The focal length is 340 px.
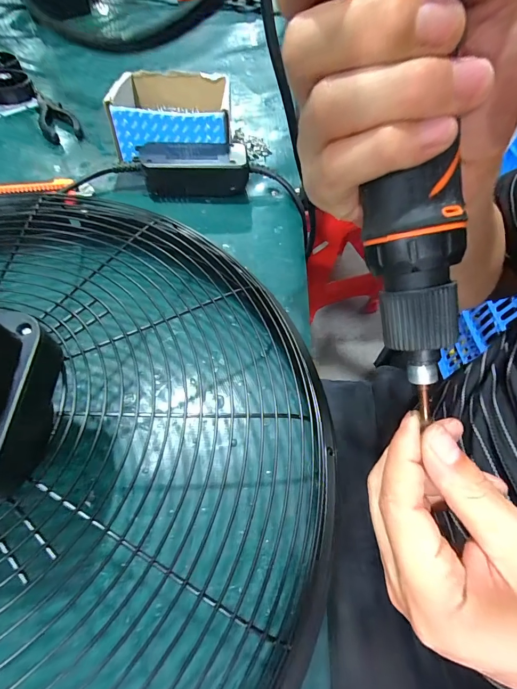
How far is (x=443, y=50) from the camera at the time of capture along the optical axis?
107 mm

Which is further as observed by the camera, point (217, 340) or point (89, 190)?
point (89, 190)

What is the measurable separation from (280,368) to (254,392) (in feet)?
0.10

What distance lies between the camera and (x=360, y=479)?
0.40 m

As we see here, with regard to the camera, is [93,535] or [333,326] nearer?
[93,535]

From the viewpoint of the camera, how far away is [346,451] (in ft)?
1.35

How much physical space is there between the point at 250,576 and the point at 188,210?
353 millimetres

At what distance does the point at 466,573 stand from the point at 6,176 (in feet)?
1.86

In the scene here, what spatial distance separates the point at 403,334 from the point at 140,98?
488 mm

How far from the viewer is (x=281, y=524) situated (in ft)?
0.75

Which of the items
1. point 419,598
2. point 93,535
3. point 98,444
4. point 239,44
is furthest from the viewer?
point 239,44

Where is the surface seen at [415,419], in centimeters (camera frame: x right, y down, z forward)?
(7.8, 3.7, 17.0)

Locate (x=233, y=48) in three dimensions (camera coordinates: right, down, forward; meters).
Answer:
(-0.048, -0.578, 0.664)

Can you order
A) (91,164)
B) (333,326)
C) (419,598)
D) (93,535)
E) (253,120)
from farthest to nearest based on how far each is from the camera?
(333,326) → (253,120) → (91,164) → (93,535) → (419,598)

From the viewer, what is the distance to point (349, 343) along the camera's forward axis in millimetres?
1210

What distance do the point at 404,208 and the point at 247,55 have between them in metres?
0.73

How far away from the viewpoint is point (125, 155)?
1.330 ft

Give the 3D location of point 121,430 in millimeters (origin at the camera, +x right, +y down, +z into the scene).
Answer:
(-105, 66, 260)

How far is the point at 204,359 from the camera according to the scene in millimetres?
296

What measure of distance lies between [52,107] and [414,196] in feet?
1.86

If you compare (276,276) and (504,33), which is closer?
(504,33)

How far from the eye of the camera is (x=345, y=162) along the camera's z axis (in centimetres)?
12.8

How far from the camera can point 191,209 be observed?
15.26 inches
